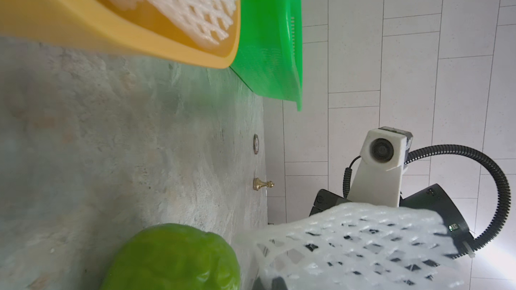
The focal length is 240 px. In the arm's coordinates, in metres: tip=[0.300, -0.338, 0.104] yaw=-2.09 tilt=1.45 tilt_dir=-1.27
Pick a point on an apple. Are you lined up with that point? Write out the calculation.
Apple: pixel (166, 286)
Where the gripper would land if it went straight down: (71, 278)
Error right in the picture ≈ 0.006 m
Error up in the picture ≈ -0.003 m
Picture right, in the arm's axes = (cos(yaw), sin(yaw)) = (cos(-2.09), sin(-2.09)) = (-0.496, -0.868)
Picture up, in the arm's axes = (-sin(yaw), cos(yaw)) = (0.868, -0.496)
Move = error right × picture right + error up × picture up = 0.006 × (-0.496, -0.868) + (-0.003) × (0.868, -0.496) = (-0.006, -0.004) m
New position = tip + move = (0.300, -0.338) + (-0.006, -0.004) = (0.294, -0.342) m
Distance to move = √((-0.006)² + (-0.004)²) = 0.007 m
Lined up (within 0.02 m)? 0.007 < 0.02, so yes
